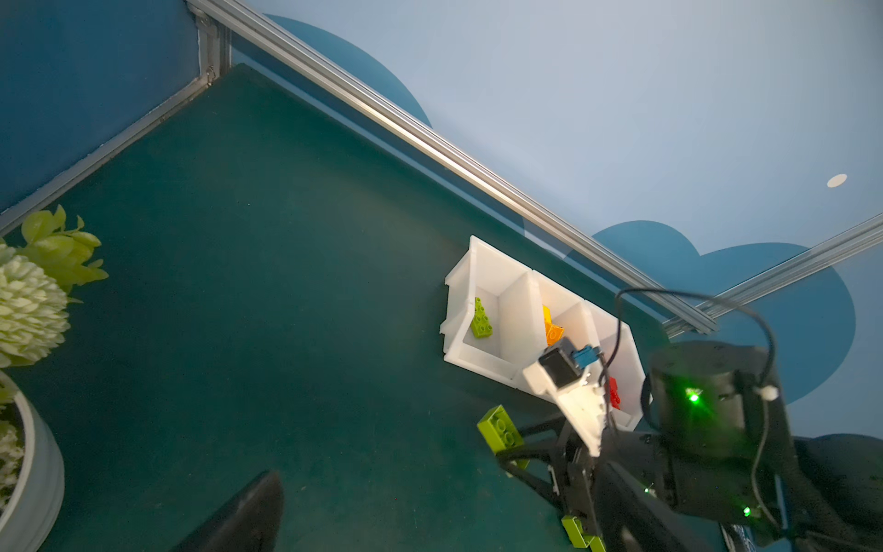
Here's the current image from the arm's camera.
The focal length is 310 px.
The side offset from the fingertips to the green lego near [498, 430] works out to 2.8 in right.
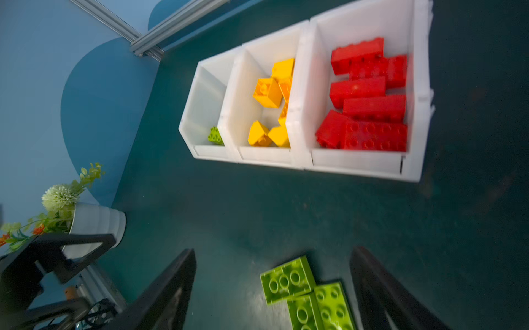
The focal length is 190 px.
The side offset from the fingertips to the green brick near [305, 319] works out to 1.9 in right.
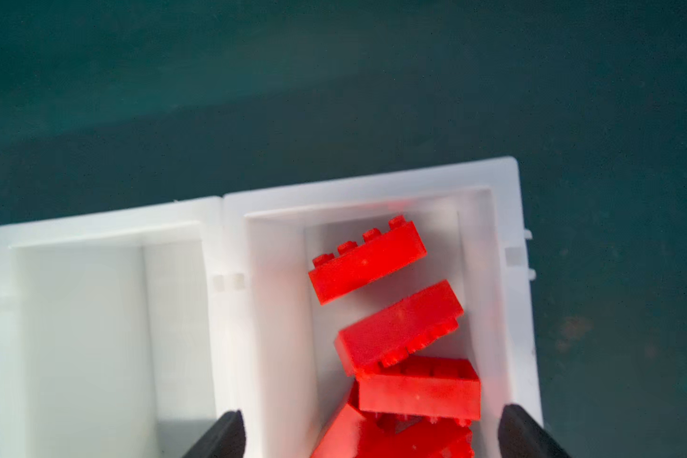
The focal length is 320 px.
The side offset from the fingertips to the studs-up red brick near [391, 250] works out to 0.7 in right.
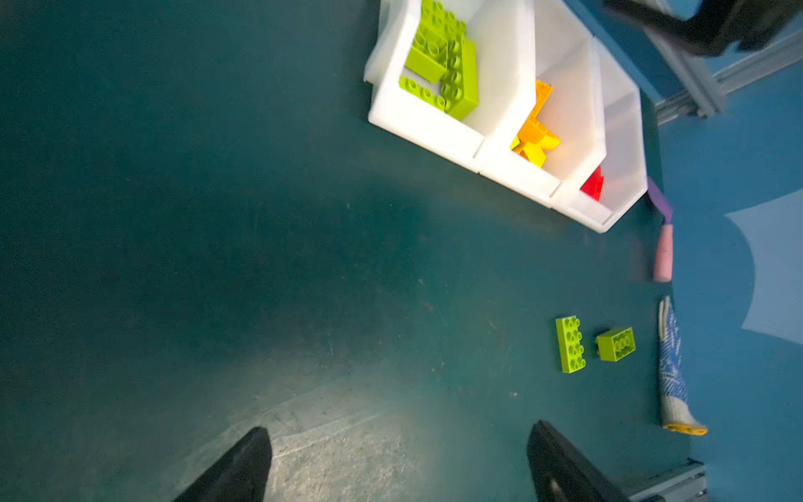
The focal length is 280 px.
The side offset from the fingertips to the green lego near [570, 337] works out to 8.6 in right.
